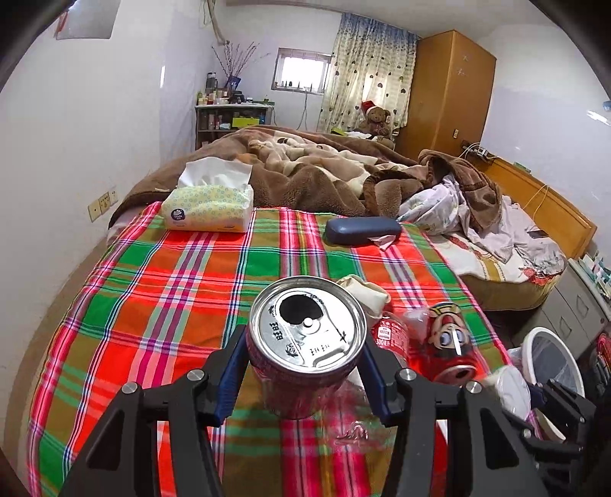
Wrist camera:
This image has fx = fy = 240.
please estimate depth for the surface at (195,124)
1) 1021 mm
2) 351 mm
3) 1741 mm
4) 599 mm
3) 1741 mm
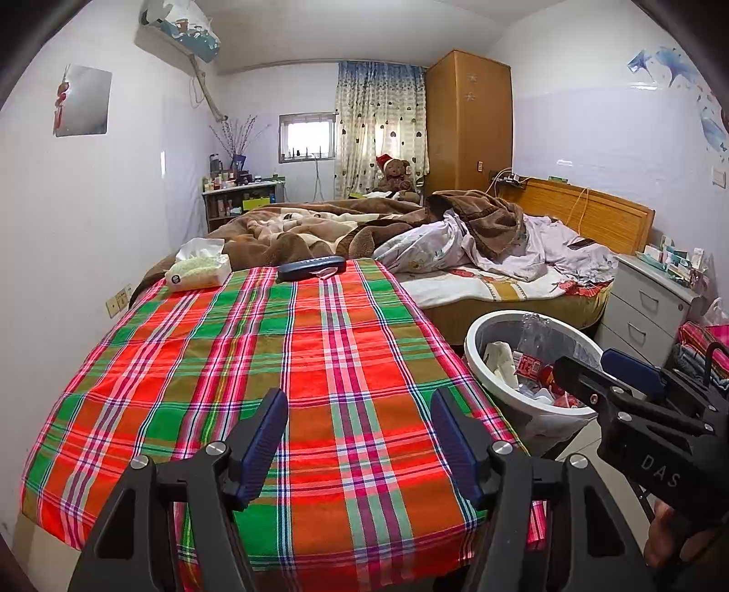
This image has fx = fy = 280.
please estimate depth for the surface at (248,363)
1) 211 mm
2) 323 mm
2) 323 mm
